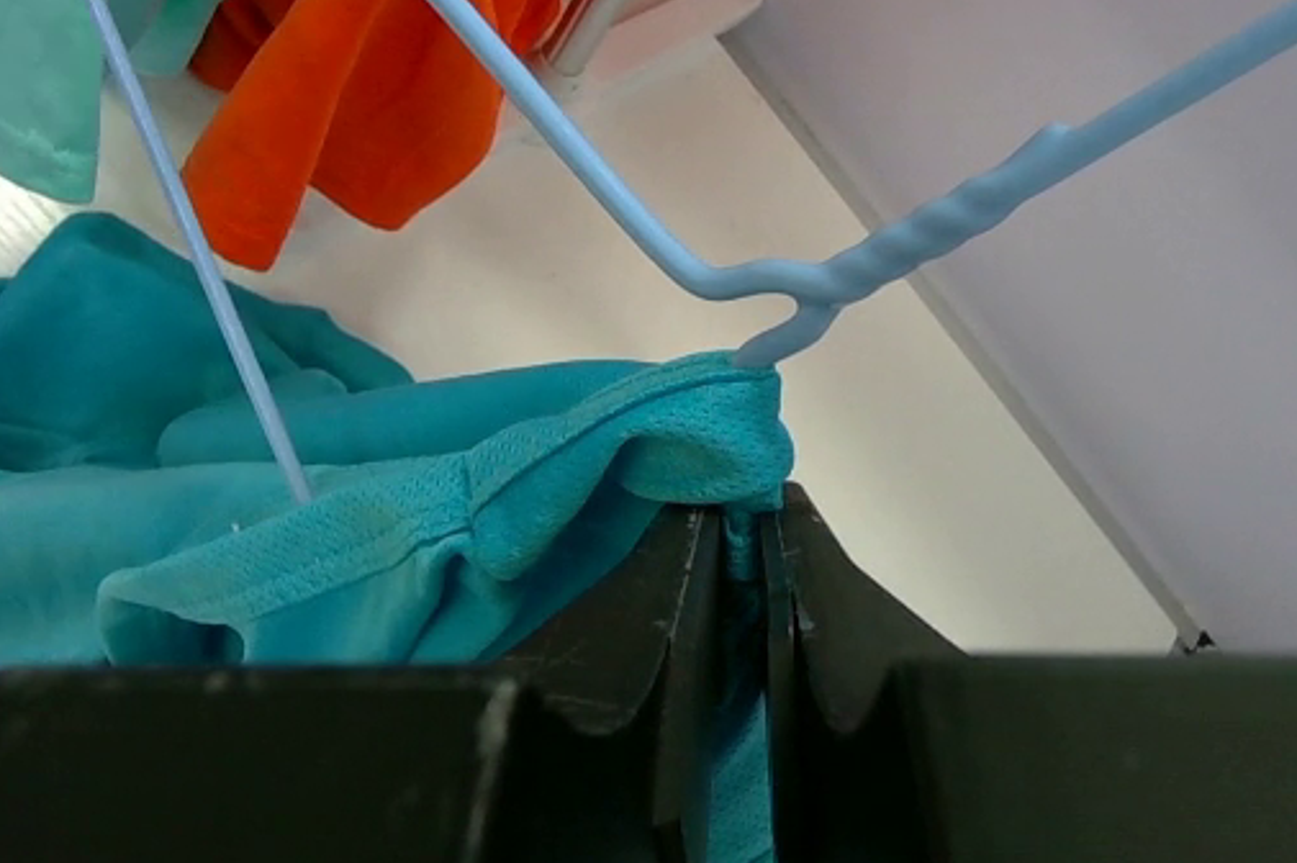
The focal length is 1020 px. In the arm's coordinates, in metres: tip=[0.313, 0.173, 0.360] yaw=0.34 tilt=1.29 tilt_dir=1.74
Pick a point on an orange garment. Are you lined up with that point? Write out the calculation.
Orange garment: pixel (363, 104)
Going straight down, the gripper lands at: (310, 674)
Offset right in the image: about -0.041 m (measured in the arm's xy plane; from this camera angle, the point appears right of the landing spot)
Offset up in the image: about 0.161 m
Image right, in the arm's axes = (cos(yaw), sin(yaw)) = (cos(0.34), sin(0.34)) = (0.943, 0.333)
Image up, in the arm's axes = (-sin(yaw), cos(yaw)) = (-0.333, 0.943)
Move = offset right * image right + offset up * image up = -0.041 * (0.943, 0.333) + 0.161 * (-0.333, 0.943) = (-0.092, 0.138) m
Goal = tip + move = (0.313, 0.173) + (-0.092, 0.138) = (0.221, 0.311) m
Distance to move = sqrt((-0.092)^2 + 0.138^2) = 0.166 m
Lined up (within 0.02 m)? 0.166 >= 0.02, so no
